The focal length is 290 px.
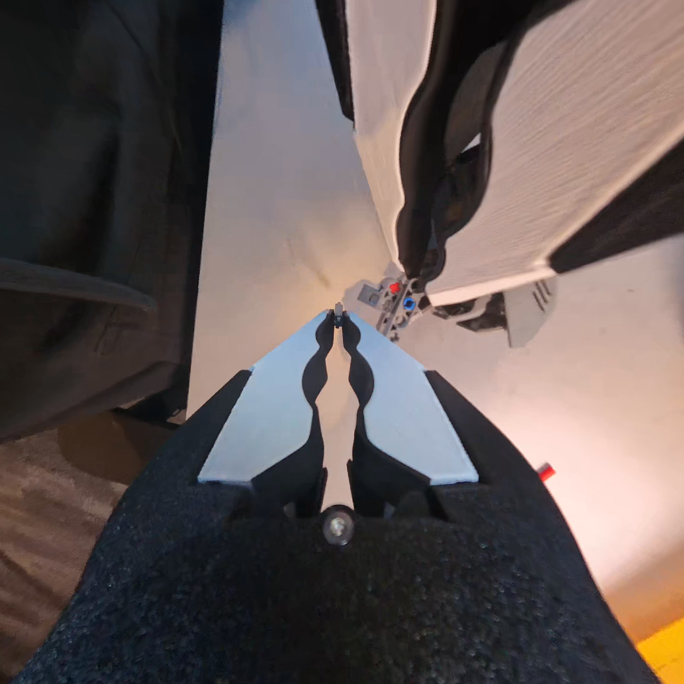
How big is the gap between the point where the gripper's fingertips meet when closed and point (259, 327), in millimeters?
84

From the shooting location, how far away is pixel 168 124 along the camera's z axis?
0.527ft

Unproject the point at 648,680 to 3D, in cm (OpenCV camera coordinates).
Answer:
(4.2, 4.7, 4.0)

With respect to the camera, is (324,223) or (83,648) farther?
(324,223)

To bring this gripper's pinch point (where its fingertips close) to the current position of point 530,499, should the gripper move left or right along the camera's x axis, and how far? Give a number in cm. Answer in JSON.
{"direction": "right", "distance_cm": 3.9}

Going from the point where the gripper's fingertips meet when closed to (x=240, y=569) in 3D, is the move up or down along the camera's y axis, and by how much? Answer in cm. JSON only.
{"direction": "down", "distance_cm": 5.1}

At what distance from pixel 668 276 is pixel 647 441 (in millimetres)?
105

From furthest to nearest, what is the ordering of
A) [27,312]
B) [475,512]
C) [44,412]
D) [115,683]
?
[44,412]
[27,312]
[475,512]
[115,683]

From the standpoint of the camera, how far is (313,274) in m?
0.194

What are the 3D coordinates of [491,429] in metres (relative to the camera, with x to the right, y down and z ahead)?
(0.039, 0.023, 0.075)

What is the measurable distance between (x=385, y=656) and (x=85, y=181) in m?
0.204

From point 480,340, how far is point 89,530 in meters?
2.022

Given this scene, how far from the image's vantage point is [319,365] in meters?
0.102

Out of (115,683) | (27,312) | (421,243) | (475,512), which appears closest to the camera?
(115,683)

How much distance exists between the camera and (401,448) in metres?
0.070

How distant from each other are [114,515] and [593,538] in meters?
0.295

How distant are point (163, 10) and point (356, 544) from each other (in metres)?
0.247

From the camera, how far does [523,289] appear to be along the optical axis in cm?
10.7

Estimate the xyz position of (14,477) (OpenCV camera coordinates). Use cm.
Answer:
(-159.4, 66.2, 139.8)

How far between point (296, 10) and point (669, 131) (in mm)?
209

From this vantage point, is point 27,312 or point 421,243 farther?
point 27,312

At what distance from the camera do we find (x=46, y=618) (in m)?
1.663

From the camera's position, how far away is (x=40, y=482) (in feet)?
4.505

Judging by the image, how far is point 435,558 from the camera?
1.88 inches

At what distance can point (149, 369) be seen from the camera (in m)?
0.226

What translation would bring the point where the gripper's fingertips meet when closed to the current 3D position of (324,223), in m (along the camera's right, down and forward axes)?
(-0.012, -0.062, 0.031)

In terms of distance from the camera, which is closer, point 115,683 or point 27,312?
point 115,683
